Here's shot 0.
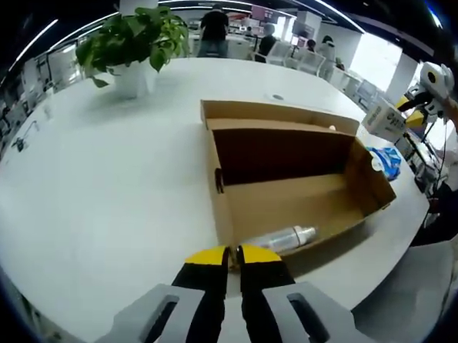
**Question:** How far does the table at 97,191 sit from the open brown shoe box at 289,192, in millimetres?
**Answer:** 329

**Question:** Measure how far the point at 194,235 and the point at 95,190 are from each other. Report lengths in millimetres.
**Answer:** 193

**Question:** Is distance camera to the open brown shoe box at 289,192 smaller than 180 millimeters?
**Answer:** No.

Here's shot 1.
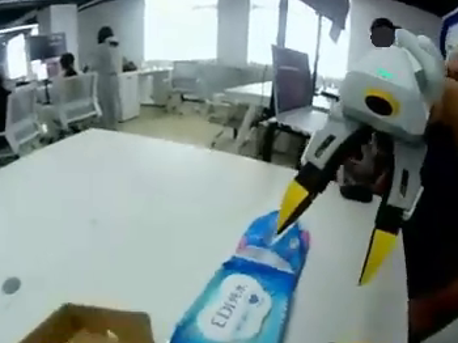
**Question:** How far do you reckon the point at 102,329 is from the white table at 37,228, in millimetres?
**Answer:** 344

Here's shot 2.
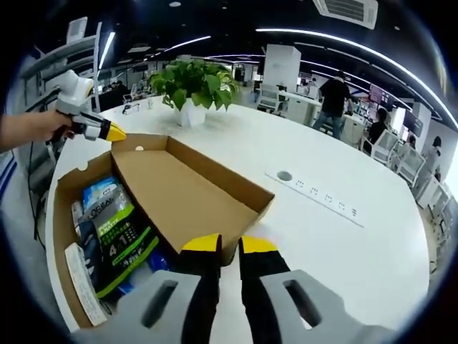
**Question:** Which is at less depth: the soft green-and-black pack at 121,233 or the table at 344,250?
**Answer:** soft green-and-black pack

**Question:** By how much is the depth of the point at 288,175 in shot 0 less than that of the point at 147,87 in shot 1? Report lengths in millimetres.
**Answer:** 4313

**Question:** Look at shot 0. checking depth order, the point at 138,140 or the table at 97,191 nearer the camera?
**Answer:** table at 97,191

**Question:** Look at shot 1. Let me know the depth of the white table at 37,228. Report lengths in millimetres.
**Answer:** 460

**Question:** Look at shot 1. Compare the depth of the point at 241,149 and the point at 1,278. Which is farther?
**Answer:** point at 241,149

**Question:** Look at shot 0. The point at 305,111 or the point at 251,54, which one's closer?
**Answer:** point at 305,111

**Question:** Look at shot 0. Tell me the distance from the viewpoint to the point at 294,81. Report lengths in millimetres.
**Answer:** 703

